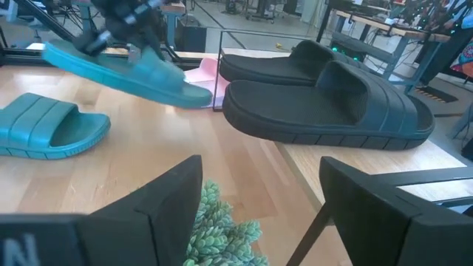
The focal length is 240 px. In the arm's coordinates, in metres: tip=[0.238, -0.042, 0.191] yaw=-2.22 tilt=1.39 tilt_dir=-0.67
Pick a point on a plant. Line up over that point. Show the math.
Plant: pixel (219, 247)
Where the gripper would land: below the picture
Error right in the picture ≈ -0.010 m
Error up in the picture ≈ 0.016 m
Picture right, in the arm's axes = (cos(yaw), sin(yaw)) = (cos(-2.22), sin(-2.22)) = (-0.605, -0.797)
Picture up, in the arm's axes = (-sin(yaw), cos(yaw)) = (0.797, -0.605)
Move = error right × picture right + error up × picture up = -0.010 × (-0.605, -0.797) + 0.016 × (0.797, -0.605) = (0.019, -0.002) m
New position = tip + move = (0.238, -0.042) + (0.019, -0.002) = (0.257, -0.044) m
Distance to move = √(0.019² + (-0.002)²) = 0.019 m
Lined up before moving (within 0.02 m)? 0.019 < 0.02, so yes
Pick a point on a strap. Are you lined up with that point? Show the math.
Strap: pixel (33, 115)
Where the gripper would land: below the picture
Error right in the picture ≈ -0.300 m
Error up in the picture ≈ 0.235 m
Picture right, in the arm's axes = (cos(yaw), sin(yaw)) = (cos(-2.22), sin(-2.22)) = (-0.605, -0.797)
Picture up, in the arm's axes = (-sin(yaw), cos(yaw)) = (0.797, -0.605)
Move = error right × picture right + error up × picture up = -0.300 × (-0.605, -0.797) + 0.235 × (0.797, -0.605) = (0.369, 0.097) m
New position = tip + move = (0.238, -0.042) + (0.369, 0.097) = (0.607, 0.055) m
Distance to move = √(0.369² + 0.097²) = 0.382 m
Lined up (within 0.02 m)? 0.382 ≥ 0.02, so no
